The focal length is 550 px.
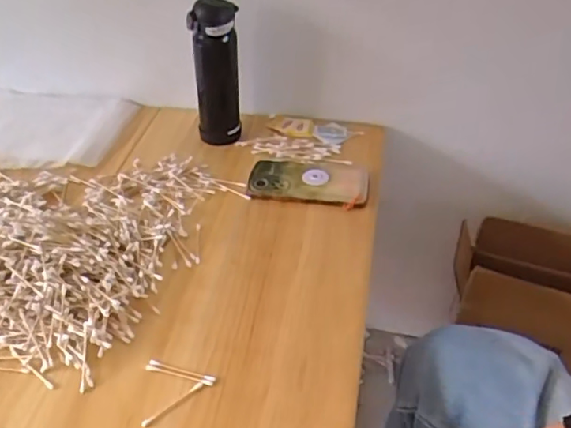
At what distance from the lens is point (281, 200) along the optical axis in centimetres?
75.9

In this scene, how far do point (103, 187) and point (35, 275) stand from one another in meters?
0.20

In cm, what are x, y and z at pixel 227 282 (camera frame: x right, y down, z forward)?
(-6.9, 8.1, 64.8)

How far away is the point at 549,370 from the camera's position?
57.7 cm

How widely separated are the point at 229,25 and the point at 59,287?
40.9 cm

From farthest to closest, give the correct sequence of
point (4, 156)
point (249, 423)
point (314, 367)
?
point (4, 156), point (314, 367), point (249, 423)

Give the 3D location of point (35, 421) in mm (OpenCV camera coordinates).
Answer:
(-244, 203, 502)

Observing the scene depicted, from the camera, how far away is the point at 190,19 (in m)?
0.74

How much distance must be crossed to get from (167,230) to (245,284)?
0.435 ft

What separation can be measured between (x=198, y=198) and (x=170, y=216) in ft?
0.21

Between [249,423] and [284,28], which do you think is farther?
[284,28]

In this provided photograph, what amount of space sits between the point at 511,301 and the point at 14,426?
0.69 metres

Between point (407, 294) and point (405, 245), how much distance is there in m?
0.13

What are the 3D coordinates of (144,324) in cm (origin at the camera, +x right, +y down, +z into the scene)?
(-15.7, 12.4, 59.3)

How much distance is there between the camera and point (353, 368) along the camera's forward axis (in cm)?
56.9

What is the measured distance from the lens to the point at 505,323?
0.87m

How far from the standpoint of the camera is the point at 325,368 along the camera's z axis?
0.57 meters

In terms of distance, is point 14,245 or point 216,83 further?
point 216,83

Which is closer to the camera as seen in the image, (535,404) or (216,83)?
(535,404)

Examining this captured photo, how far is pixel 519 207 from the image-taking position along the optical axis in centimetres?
93.8

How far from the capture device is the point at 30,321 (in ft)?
1.85

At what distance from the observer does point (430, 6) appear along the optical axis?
890mm

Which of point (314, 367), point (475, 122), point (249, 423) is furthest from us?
point (475, 122)
